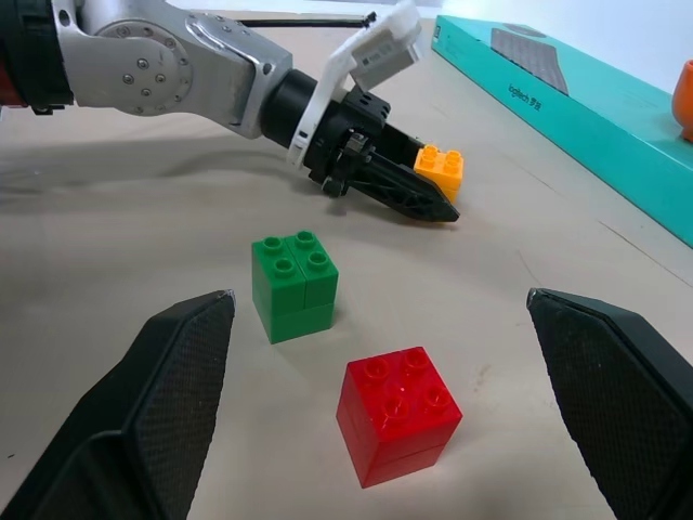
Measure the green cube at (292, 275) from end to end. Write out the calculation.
True size ≈ 4.6 cm
Opposite edges: (282, 236), (309, 334)
Size in the image = √((309 - 282)² + (334 - 236)²) = 102 px
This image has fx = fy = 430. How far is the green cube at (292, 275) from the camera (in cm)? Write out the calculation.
Depth = focal length · true size / size in the image = 430 · 4.6 / 102 = 19.4 cm
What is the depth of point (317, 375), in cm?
18.1
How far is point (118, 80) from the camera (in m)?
0.215
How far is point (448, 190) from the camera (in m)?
0.274
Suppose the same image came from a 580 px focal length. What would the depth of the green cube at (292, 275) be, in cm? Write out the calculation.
Depth = focal length · true size / size in the image = 580 · 4.6 / 102 = 26.2 cm
